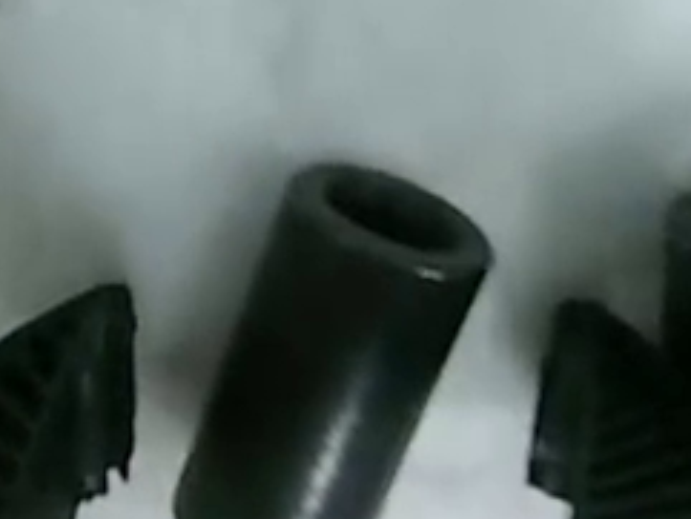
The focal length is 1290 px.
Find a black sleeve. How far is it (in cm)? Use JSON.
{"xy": [331, 437], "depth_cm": 11.5}
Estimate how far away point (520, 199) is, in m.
0.121
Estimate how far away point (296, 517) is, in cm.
11.8
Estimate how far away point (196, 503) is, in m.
0.123
